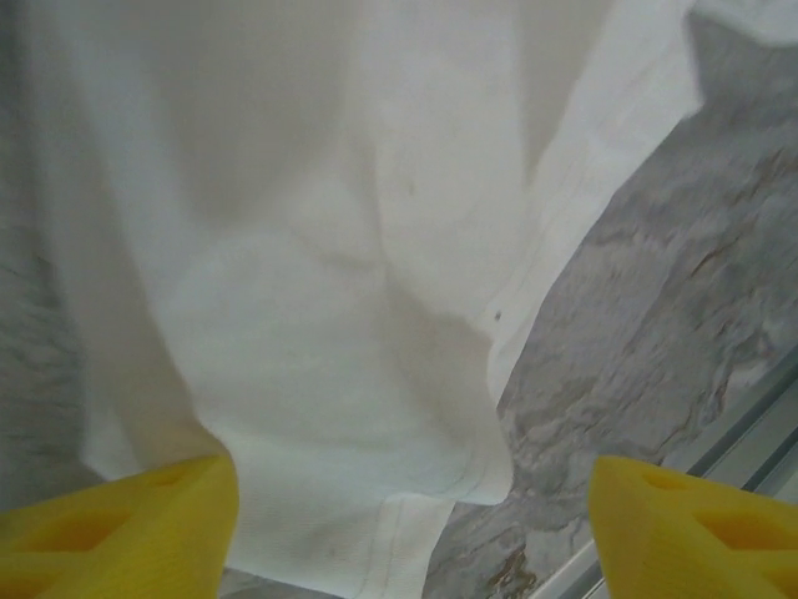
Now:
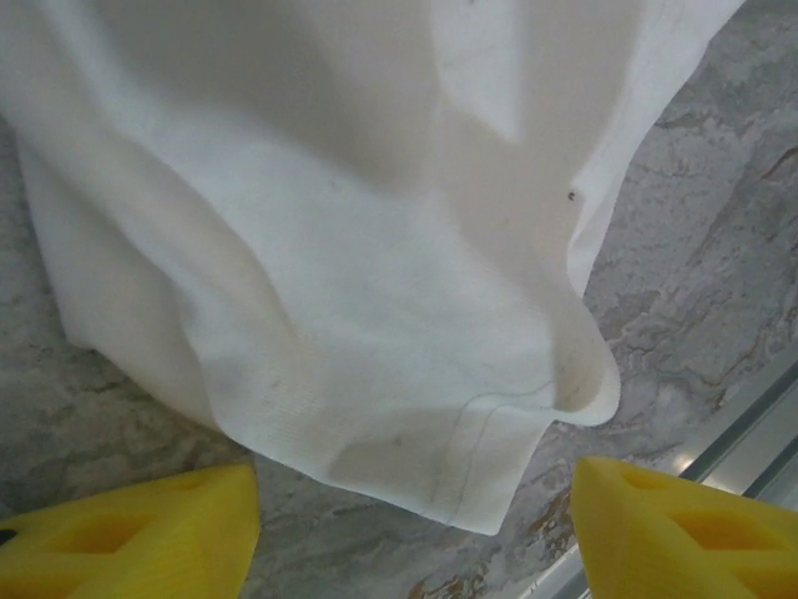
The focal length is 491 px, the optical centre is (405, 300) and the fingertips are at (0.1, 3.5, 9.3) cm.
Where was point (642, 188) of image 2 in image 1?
[581, 293]
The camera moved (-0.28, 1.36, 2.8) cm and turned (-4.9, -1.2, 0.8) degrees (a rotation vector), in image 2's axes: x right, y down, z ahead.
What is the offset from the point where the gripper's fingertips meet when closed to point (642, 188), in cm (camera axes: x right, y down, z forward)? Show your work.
Match in image 1: (581, 293)
Lens distortion: small
With the camera's turn undone = (581, 293) rotated by (4.9, 1.2, -0.8) degrees = (593, 248)
Disparity in y = 248 - 188 = 60 px
Pixels from centre = 248 - 300 = -52 px
Depth = (focal length · move down - pixels from centre · move ahead) / disparity = (491 · 1.36 - (-52) · 2.8) / 60 = (667.76 - (-145.6)) / 60 = 813.36 / 60 = 13.6 cm
Right of the camera = (x - centre x) · depth / focal length = (642 - 405) · 13.6 / 491 = 6.6 cm
Down from the camera = (y - centre y) · depth / focal length = (188 - 300) · 13.6 / 491 = -3.1 cm
From the fingertips = (right, down, depth) - fingertips = (6.6, -3.1, 13.6) - (0.1, 3.5, 9.3) = (6.5, -6.6, 4.3) cm
Is that point where the fingertips would close? no
